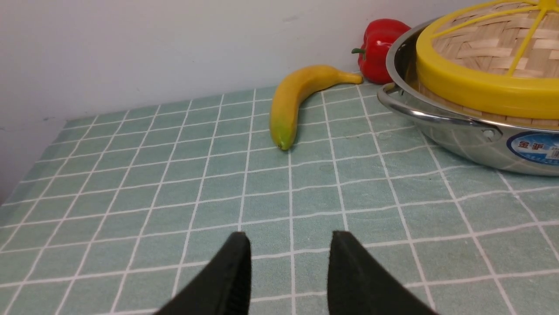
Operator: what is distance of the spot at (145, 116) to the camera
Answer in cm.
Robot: It's 54.1 centimetres away.
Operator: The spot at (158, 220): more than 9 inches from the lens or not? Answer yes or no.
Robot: yes
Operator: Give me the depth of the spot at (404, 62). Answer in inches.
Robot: It's about 16.5 inches away.
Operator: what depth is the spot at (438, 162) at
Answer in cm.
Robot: About 37.3 centimetres.
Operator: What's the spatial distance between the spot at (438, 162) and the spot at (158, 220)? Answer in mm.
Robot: approx 268 millimetres
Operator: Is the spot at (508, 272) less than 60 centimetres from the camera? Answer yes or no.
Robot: yes
